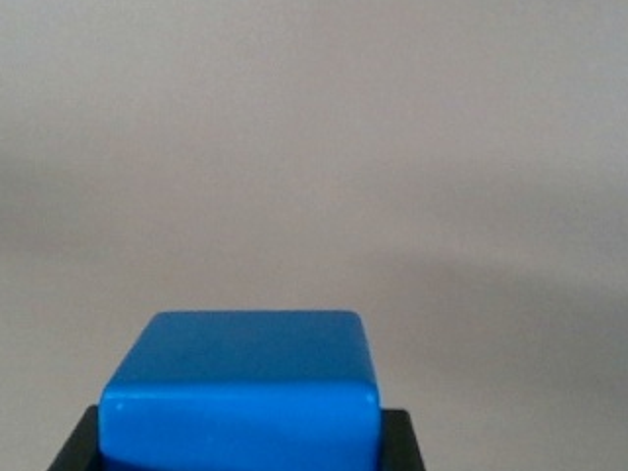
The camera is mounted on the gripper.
[request] I need the actual distance from the surface at (x=452, y=328) to the surface at (x=269, y=38), not the on-screen one.
A: 27.9 cm B: 19.7 cm C: 39.4 cm D: 55.9 cm
[reply] B
[request] What distance is the surface at (x=48, y=222) from the camera at?
A: 172.7 cm B: 44.2 cm C: 341.4 cm D: 87.3 cm
[reply] B
[request] Next, the distance between the surface at (x=554, y=316) and the surface at (x=142, y=167).
A: 25.2 cm B: 55.2 cm
[reply] A
[request] What's the depth of the surface at (x=269, y=38) in this frame?
A: 58.7 cm B: 40.6 cm C: 84.7 cm D: 122.2 cm
[reply] B
